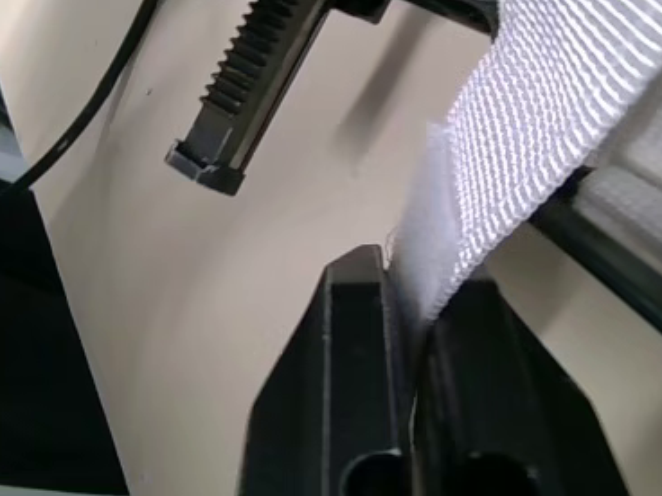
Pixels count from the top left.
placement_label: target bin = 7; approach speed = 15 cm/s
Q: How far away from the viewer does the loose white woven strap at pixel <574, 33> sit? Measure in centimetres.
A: 6 cm.
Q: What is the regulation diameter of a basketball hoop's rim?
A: The regulation inside diameter of a basketball hoop's rim is 18 inches, or about 46 centimetres.
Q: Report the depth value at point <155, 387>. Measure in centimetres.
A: 19 cm.
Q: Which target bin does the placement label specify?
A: The placement label specifies target bin 7.
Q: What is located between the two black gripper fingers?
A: The end of a pale strap is between the two black gripper fingers.
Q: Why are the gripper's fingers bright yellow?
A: They are black, not yellow.
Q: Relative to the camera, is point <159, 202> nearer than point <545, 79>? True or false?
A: False.
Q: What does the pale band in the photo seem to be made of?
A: Woven fabric webbing.
